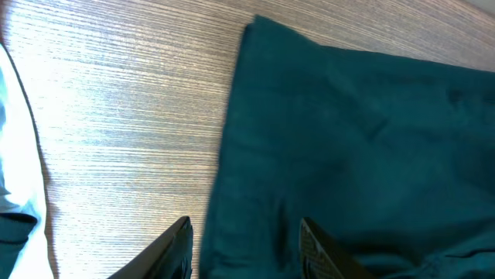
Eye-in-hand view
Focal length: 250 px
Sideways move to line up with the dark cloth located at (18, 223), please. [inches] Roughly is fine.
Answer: 6 to the left
